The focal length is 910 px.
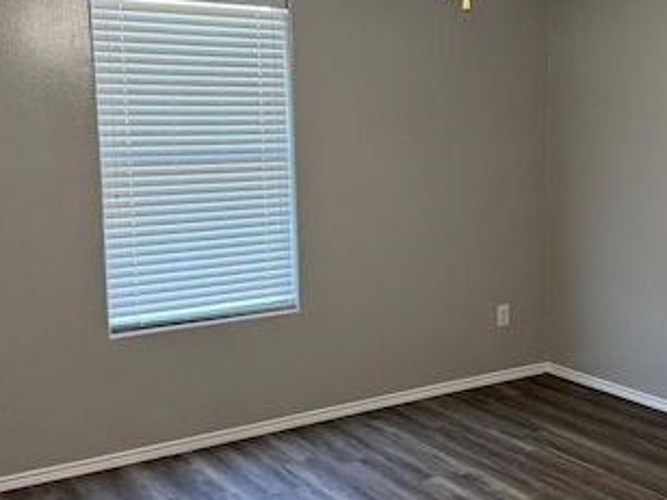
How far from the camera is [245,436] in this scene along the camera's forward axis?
4295mm

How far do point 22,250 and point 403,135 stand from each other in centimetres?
182

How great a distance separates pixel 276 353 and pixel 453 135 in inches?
56.2

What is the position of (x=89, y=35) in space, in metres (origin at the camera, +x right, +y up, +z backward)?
(-0.96, 0.86, -3.80)

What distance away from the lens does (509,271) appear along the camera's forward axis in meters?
4.94

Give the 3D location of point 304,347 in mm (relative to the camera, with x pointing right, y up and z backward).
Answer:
(-131, -466, -4413)

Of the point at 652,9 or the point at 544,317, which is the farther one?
the point at 544,317

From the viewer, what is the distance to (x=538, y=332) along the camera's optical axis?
510 centimetres

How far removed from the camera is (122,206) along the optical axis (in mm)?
3948

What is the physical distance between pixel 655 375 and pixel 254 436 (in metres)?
1.99

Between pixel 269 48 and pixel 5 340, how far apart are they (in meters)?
1.66

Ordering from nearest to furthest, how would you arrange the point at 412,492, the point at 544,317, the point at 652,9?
the point at 412,492, the point at 652,9, the point at 544,317

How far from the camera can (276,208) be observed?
4.30 m

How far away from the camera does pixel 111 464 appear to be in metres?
4.01

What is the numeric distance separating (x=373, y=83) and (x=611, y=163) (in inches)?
50.8

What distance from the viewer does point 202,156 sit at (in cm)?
409

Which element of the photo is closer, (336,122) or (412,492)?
(412,492)

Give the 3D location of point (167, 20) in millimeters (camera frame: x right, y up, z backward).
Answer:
(-685, 966, -3955)

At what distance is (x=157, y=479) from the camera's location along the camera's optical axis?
12.6 ft

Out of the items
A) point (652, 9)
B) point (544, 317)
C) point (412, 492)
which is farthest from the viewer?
point (544, 317)

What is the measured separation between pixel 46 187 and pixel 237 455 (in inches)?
54.4

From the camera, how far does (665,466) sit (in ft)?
12.1

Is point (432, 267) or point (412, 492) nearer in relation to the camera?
point (412, 492)
